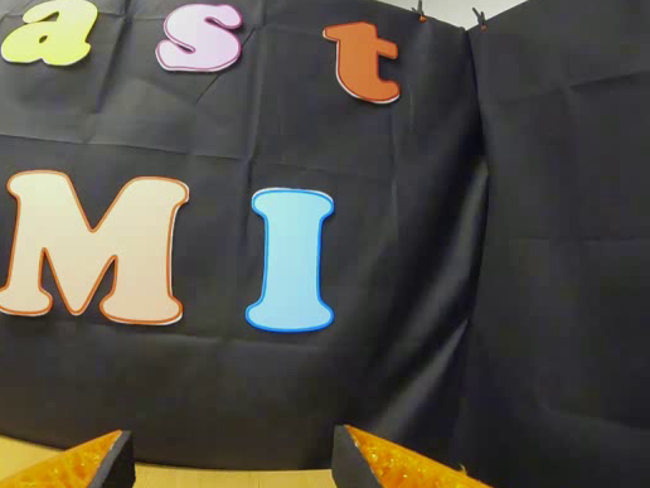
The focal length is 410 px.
Query: Which has the larger depth value, point 557,356 or point 403,457?
Result: That would be point 557,356.
Query: Tell me which of point 326,10 and point 573,307 sits nearer to the lens.
Result: It looks like point 573,307 is nearer.
Query: Depth to point 212,270, please.
Result: It's about 0.755 m away.
Query: please estimate depth for point 205,275
Result: Point 205,275 sits about 0.749 m away.
Query: In this picture, how far from the camera is point 204,87?
Result: Close to 0.810 m.
Query: Please determine how far apart point 573,307 and point 204,87 are.
Result: It comes to 0.949 m.
